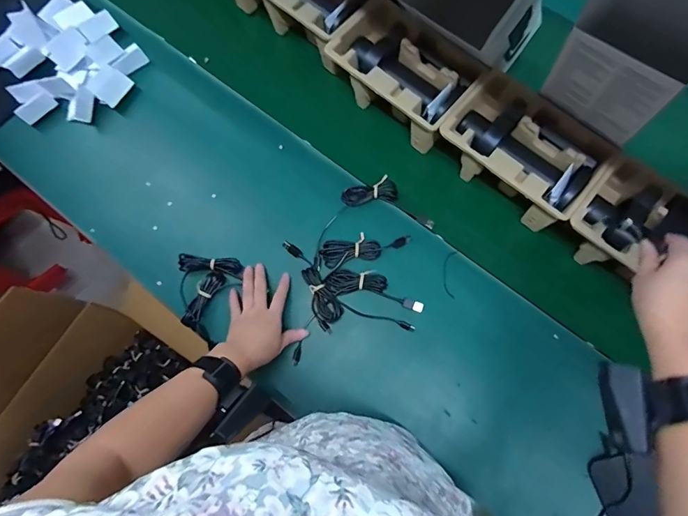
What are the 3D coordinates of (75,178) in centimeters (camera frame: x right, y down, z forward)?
(-46.4, -14.1, 74.5)

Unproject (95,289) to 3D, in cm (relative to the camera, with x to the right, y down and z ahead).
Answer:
(-90.9, 11.4, 159.2)

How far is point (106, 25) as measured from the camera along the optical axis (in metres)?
0.759

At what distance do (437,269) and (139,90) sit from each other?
0.630m

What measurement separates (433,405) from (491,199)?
35.3 cm

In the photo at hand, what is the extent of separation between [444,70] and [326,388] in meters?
0.517

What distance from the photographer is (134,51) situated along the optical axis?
0.752 meters

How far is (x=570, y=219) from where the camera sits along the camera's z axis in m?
0.532

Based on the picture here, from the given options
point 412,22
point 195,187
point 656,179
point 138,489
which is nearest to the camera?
point 138,489

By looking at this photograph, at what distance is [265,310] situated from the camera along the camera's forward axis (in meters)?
0.597

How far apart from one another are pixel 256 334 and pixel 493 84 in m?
0.510

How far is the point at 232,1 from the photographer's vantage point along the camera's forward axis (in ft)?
2.743

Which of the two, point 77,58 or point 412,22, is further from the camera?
point 77,58

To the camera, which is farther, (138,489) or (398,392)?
(398,392)

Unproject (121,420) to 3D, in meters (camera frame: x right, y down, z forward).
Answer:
(-0.212, 0.156, 0.417)

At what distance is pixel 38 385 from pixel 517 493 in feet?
3.230

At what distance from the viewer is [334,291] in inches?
24.80

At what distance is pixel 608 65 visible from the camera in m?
0.479

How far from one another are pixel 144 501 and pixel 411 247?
477 millimetres

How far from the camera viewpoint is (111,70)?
2.389 ft

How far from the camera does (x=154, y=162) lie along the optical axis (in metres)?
0.718

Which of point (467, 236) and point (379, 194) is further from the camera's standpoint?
point (467, 236)

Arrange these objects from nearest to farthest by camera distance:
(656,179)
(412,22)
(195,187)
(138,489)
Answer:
1. (138,489)
2. (656,179)
3. (412,22)
4. (195,187)
